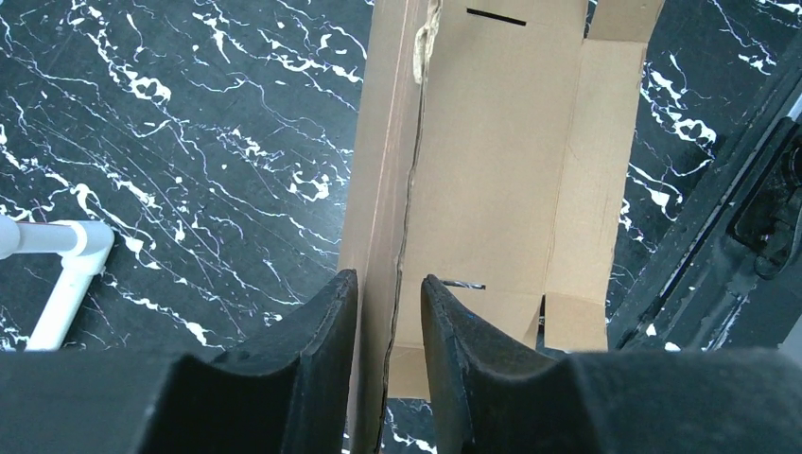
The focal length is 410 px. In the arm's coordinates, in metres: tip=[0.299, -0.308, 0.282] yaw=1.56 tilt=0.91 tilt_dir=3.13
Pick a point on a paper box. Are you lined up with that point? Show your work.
Paper box: at (501, 142)
Going straight down, the gripper lands at: (390, 258)
Error right in the image ≈ 0.112 m
Error up in the image ≈ 0.116 m
Image right, in the arm's axes = (cos(yaw), sin(yaw)) = (cos(1.56), sin(1.56)) = (0.011, 1.000)
Image up, in the arm's axes = (-sin(yaw), cos(yaw)) = (-1.000, 0.011)
Move = error right × image right + error up × image up = 0.112 × (0.011, 1.000) + 0.116 × (-1.000, 0.011) = (-0.115, 0.113) m
New position = tip + move = (0.299, -0.308) + (-0.115, 0.113) = (0.184, -0.195) m
Distance to move = √((-0.115)² + 0.113²) = 0.161 m
Lined up (within 0.02 m)? 0.161 ≥ 0.02, so no
